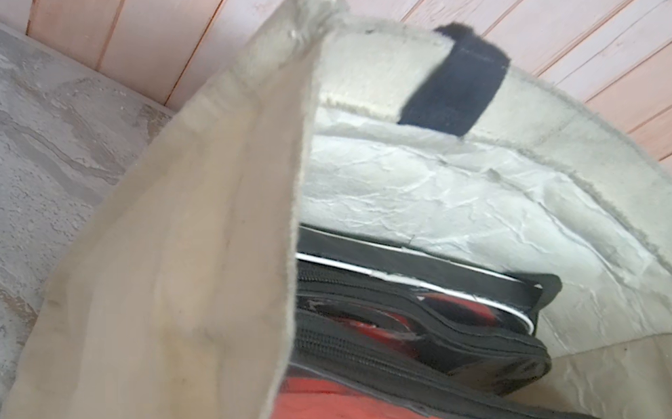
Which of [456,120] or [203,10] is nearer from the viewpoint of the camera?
[456,120]

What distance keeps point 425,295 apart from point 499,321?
0.051m

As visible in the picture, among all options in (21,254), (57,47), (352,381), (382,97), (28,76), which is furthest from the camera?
(57,47)

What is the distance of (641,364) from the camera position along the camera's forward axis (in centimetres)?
26.8

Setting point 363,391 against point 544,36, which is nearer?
point 363,391

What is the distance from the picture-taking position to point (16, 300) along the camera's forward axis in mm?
247

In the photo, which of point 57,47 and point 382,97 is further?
point 57,47

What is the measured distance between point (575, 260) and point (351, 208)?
0.394 feet

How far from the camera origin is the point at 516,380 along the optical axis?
285 millimetres

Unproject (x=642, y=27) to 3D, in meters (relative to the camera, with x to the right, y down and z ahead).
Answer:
(0.236, -0.134, 0.453)

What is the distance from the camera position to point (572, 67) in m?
0.470

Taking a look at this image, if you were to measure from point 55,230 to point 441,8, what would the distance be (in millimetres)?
347

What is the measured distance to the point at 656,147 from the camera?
558 mm

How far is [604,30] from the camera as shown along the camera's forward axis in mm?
451

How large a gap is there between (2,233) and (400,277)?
0.250 metres

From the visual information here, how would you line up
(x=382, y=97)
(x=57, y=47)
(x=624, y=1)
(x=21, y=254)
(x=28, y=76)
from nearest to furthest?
(x=382, y=97) < (x=21, y=254) < (x=28, y=76) < (x=57, y=47) < (x=624, y=1)

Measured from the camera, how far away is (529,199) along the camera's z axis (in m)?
0.219

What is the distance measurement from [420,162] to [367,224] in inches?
1.74

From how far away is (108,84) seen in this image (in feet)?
1.264

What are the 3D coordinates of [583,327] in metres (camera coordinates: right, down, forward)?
(0.129, 0.062, 0.283)

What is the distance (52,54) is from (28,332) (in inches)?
9.37

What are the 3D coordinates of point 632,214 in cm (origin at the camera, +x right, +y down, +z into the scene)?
(11.9, 0.4, 22.8)

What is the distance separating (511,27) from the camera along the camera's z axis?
1.446 feet
